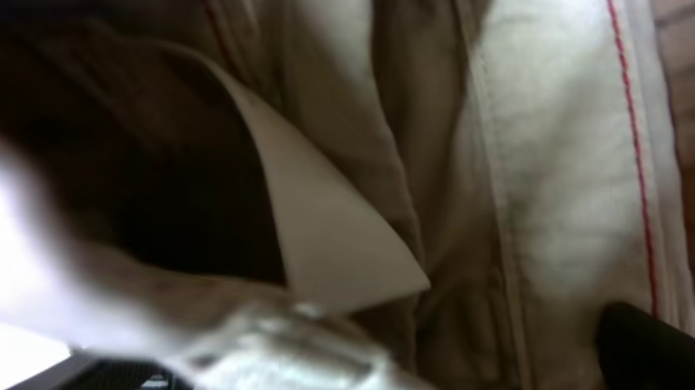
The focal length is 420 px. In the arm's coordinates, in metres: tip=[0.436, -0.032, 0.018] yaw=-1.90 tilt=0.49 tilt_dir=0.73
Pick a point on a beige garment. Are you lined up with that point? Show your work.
Beige garment: at (449, 52)
Spot straight below the gripper: (425, 293)
Offset right in the picture ≈ 0.003 m
Offset up in the picture ≈ 0.060 m
Picture right, in the arm's axes = (cos(yaw), sin(yaw)) = (cos(-1.90), sin(-1.90)) = (-0.323, -0.946)
Picture up, in the arm's axes = (-sin(yaw), cos(yaw)) = (0.946, -0.323)
Move = offset right * picture right + offset up * picture up = 0.003 * (-0.323, -0.946) + 0.060 * (0.946, -0.323) = (0.056, -0.022) m
Target = tip + move = (0.436, -0.032) + (0.056, -0.022) = (0.492, -0.054) m
Distance to move = sqrt(0.056^2 + (-0.022)^2) = 0.060 m
Lined up (within 0.02 m)? 0.060 >= 0.02, so no
